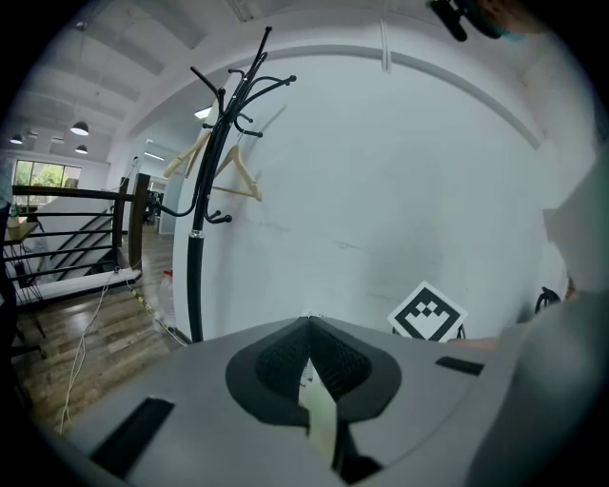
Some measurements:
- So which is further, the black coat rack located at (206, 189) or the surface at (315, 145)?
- The surface at (315, 145)
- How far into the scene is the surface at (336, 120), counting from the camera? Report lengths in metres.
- 0.488 metres
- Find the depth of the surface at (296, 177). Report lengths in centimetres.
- 53.9 centimetres
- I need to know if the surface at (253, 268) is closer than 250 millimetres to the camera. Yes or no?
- No
